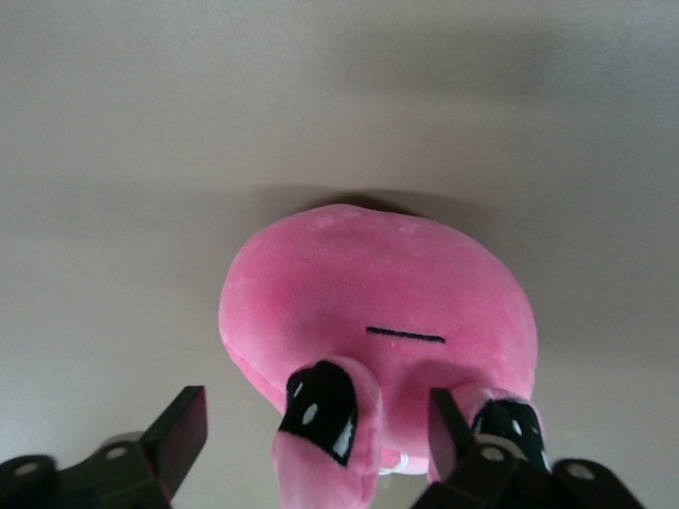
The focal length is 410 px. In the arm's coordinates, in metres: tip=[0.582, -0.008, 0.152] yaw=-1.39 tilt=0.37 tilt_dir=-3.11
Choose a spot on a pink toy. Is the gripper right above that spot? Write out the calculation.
Pink toy: pixel (354, 308)
Going straight down, the gripper lands at: (317, 414)
Gap right in the picture ~ 0.015 m
Gap up in the picture ~ 0.024 m
Picture right, in the arm's axes = (cos(yaw), sin(yaw)) = (cos(-1.39), sin(-1.39)) = (0.180, -0.984)
Picture up, in the arm's axes = (-sin(yaw), cos(yaw)) = (0.984, 0.180)
Move = gap right * picture right + gap up * picture up = 0.015 * (0.180, -0.984) + 0.024 * (0.984, 0.180) = (0.026, -0.010) m
New position = tip + move = (0.582, -0.008) + (0.026, -0.010) = (0.608, -0.018) m
Length of the move = sqrt(0.026**2 + (-0.010)**2) = 0.028 m
Lined up (within 0.02 m)? 0.028 >= 0.02, so no
